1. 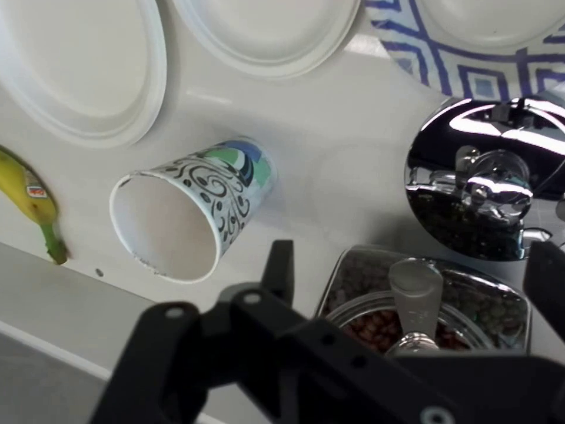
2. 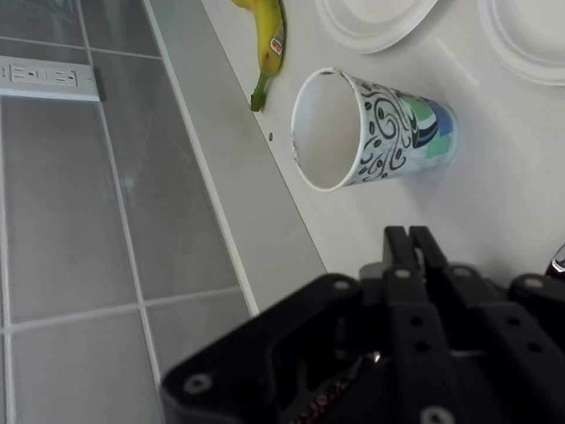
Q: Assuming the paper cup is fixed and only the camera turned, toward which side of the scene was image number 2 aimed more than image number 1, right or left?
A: left
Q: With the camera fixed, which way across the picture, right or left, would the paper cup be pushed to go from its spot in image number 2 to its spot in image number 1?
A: left
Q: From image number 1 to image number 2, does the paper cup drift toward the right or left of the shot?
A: right
